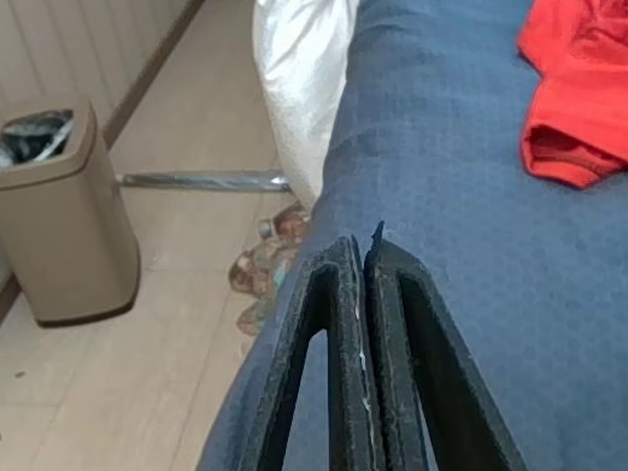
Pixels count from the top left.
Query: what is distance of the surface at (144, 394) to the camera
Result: 104.9cm.
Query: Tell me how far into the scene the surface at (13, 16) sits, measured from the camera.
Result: 124.5cm.
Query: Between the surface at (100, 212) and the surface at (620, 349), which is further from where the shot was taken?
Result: The surface at (100, 212).
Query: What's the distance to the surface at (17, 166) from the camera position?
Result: 102.7cm.
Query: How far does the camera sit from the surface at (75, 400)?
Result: 105.0cm.
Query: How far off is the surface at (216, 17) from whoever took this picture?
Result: 193.1cm.
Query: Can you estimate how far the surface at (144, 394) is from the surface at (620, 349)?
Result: 82.4cm.
